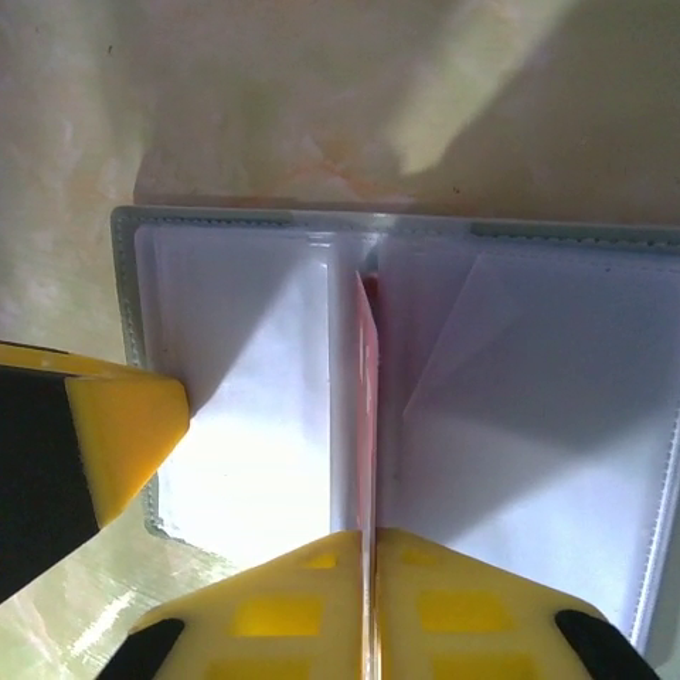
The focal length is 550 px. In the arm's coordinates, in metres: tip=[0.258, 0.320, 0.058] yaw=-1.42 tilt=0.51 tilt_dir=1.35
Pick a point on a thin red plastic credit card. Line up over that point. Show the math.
Thin red plastic credit card: pixel (366, 411)
Spot straight below the gripper: (443, 463)
Error right in the image ≈ -0.016 m
Error up in the image ≈ 0.012 m
Image right, in the arm's axes = (cos(yaw), sin(yaw)) = (cos(-1.42), sin(-1.42)) = (0.150, -0.989)
Image up, in the arm's axes = (-sin(yaw), cos(yaw)) = (0.989, 0.150)
Move = error right × image right + error up × image up = -0.016 × (0.150, -0.989) + 0.012 × (0.989, 0.150) = (0.009, 0.018) m
Goal = tip + move = (0.258, 0.320) + (0.009, 0.018) = (0.267, 0.338) m
Length of the move = √(0.009² + 0.018²) = 0.02012 m
Already lined up (within 0.02 m)? 0.02012 ≥ 0.02, so no
